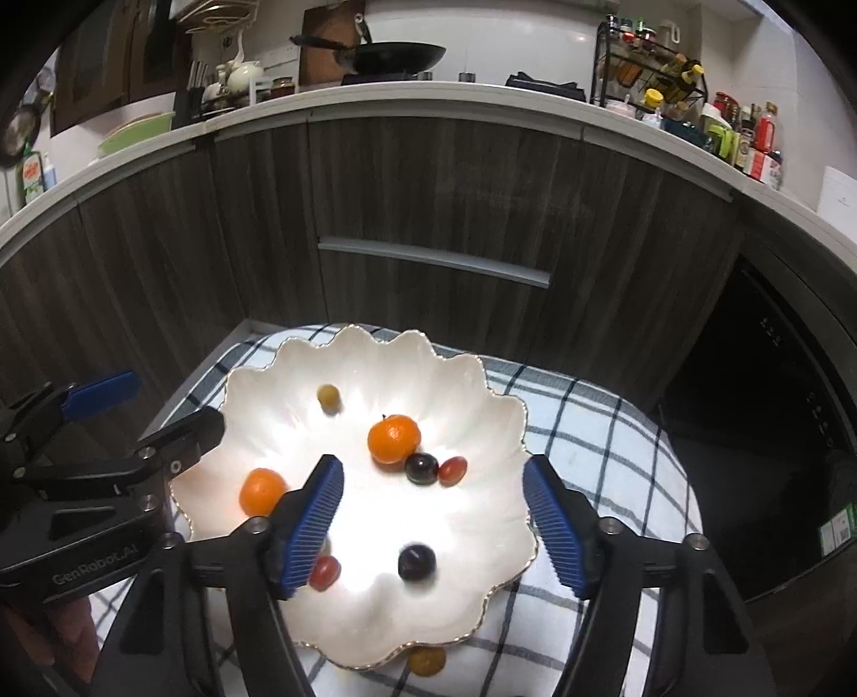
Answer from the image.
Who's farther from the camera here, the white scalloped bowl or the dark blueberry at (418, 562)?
the white scalloped bowl
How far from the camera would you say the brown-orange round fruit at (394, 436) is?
26.0 centimetres
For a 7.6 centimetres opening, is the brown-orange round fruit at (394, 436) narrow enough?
yes
